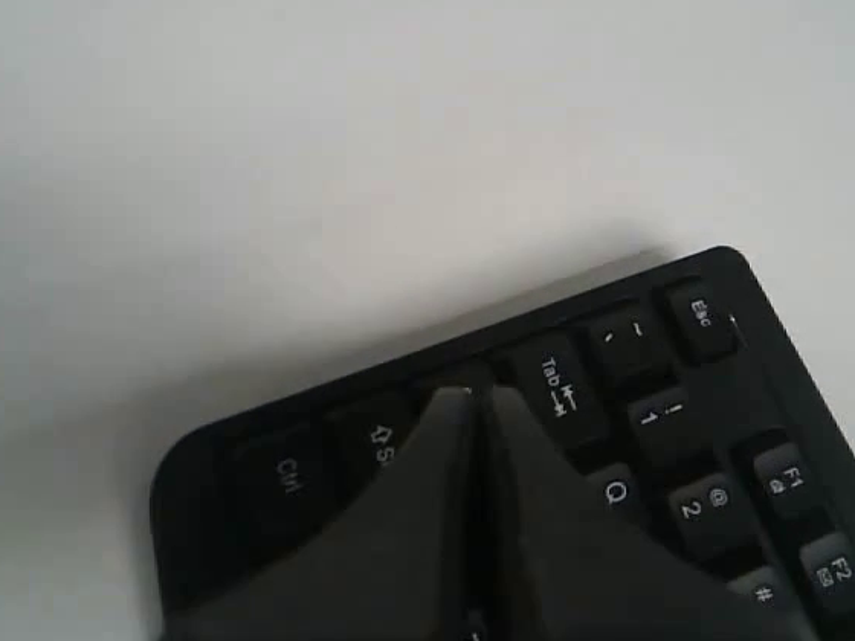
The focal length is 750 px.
Query: How much farther forward along the gripper's axis is the keyboard at (652, 425) than the fingertips?
[A] 2.2cm
[B] 3.6cm
Result: [B] 3.6cm
Query: Give me the side offset to the keyboard at (652, 425), measured from the fingertips.
[A] right by 3.8cm
[B] left by 3.8cm
Result: [A] right by 3.8cm
